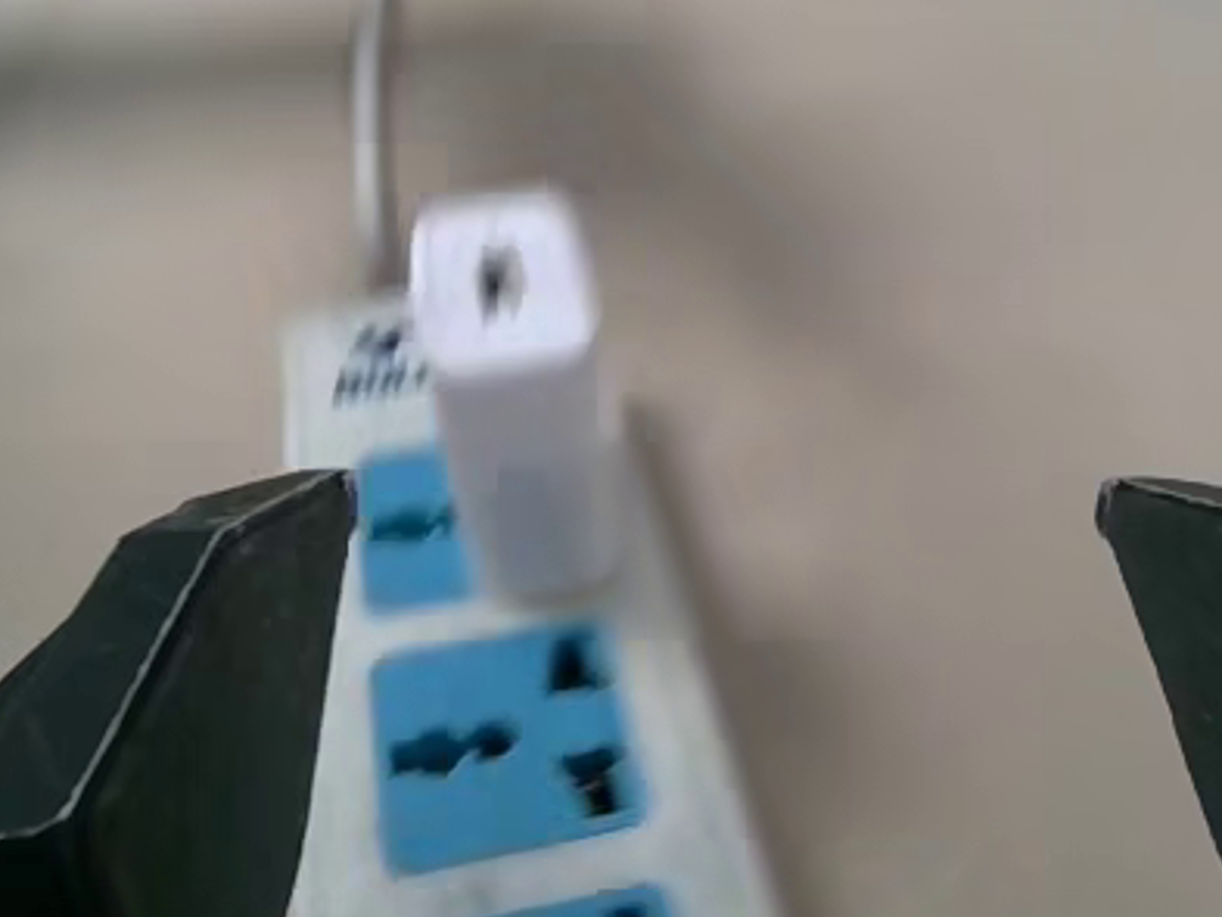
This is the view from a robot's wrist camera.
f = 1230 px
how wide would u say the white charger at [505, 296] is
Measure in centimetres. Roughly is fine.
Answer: 2cm.
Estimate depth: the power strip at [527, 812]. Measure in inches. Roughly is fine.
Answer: 6in.
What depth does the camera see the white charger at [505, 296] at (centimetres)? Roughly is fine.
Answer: 17cm.
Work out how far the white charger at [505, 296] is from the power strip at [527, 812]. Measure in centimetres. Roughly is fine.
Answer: 7cm.
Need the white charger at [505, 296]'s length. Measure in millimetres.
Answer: 61mm.
